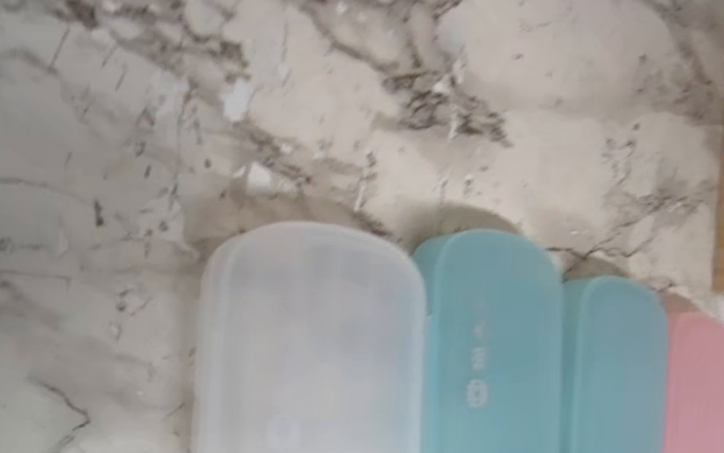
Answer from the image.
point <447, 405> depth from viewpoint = 0.203 metres.
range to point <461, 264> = 0.212 metres.
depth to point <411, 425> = 0.194 metres.
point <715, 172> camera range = 0.379 metres.
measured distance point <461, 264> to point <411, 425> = 0.056 metres.
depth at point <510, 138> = 0.262 metres.
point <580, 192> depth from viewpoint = 0.290 metres.
